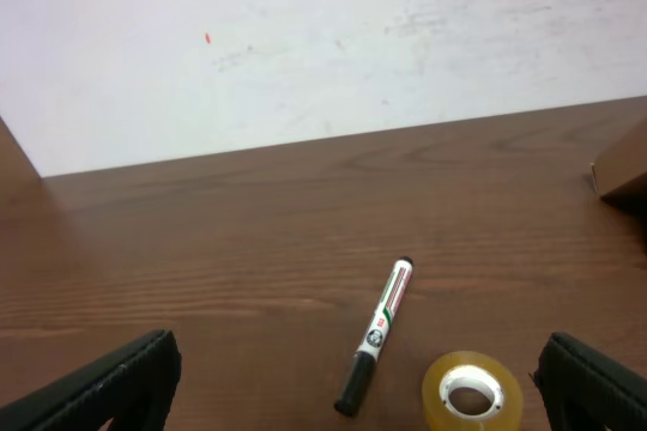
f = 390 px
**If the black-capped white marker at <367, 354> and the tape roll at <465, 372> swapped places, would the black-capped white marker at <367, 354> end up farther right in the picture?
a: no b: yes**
b: yes

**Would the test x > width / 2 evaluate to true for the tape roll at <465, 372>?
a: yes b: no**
a: yes

